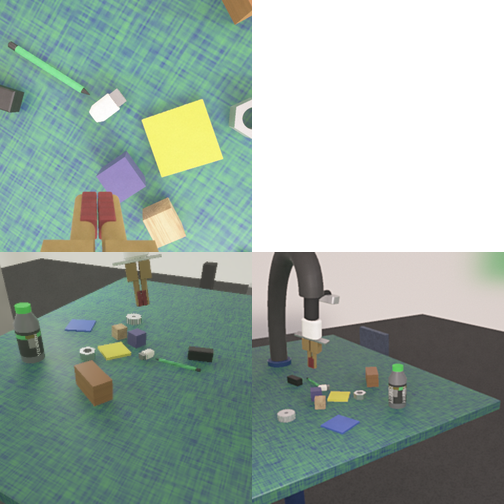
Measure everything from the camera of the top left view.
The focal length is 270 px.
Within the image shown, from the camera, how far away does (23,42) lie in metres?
0.276

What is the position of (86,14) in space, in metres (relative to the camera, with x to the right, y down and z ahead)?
(-0.040, -0.112, 0.271)

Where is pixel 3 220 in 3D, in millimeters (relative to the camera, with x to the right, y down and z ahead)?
(-137, 107, 294)

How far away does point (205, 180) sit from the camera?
10.96 inches

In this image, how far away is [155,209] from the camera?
266mm

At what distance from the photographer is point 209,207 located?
0.920 feet

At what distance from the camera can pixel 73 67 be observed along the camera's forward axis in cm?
27.6

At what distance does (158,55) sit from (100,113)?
8.1 centimetres

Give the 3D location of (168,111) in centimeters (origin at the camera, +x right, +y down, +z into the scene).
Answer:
(4.1, -1.4, 26.8)

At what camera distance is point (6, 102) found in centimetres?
25.8

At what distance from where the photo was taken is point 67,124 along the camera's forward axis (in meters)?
0.281

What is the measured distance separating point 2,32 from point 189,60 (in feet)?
0.641

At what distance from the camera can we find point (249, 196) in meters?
0.277

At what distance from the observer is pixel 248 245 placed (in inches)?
11.08
